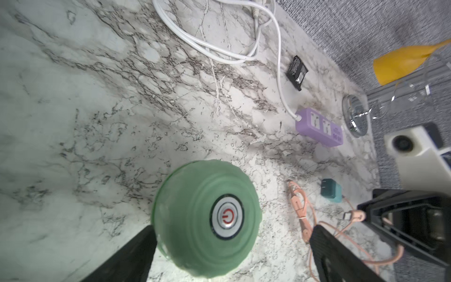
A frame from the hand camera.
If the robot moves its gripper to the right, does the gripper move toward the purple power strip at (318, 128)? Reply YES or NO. YES
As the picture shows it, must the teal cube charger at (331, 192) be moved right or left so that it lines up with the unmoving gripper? Left
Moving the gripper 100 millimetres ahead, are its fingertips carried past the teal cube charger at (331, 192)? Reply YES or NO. NO
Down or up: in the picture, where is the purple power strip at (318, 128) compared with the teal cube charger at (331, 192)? Up
